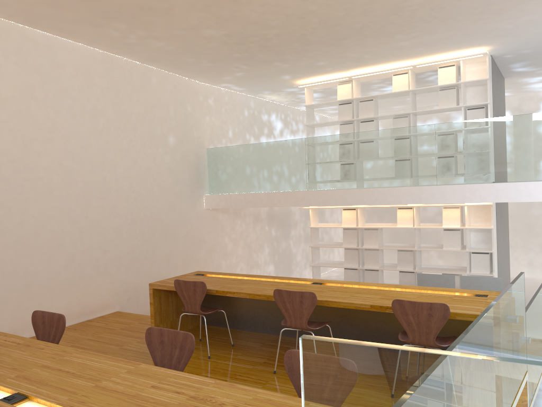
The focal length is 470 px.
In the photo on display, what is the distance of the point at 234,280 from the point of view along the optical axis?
4689 millimetres

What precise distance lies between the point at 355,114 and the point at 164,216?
3420mm

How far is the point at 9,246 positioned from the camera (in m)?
4.95

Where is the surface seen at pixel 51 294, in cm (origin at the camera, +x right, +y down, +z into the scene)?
(-250, 104, 535)

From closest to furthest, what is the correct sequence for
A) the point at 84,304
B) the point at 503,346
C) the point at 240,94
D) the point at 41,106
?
the point at 503,346 → the point at 41,106 → the point at 84,304 → the point at 240,94

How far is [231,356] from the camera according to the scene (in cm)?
426

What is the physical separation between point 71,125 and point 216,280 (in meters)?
2.65

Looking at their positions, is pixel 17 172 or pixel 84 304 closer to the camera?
pixel 17 172

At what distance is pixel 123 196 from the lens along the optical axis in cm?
627

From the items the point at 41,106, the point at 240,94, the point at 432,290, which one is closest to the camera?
the point at 432,290

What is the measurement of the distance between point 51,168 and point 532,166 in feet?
18.0

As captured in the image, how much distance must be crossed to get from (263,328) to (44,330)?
2.23 m

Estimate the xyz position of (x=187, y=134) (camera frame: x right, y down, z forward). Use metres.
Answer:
(-1.31, -1.08, 7.37)

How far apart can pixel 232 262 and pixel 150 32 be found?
4183mm

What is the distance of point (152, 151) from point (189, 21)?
207 centimetres

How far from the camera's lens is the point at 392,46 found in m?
6.16

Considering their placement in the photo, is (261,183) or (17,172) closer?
(17,172)

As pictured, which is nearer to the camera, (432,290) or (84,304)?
(432,290)

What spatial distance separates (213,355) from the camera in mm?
4293

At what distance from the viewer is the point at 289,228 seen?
33.0ft

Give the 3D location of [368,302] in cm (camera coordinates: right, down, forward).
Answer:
(74, 75, 356)

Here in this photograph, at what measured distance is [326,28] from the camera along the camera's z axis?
18.2ft

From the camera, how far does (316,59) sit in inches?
259
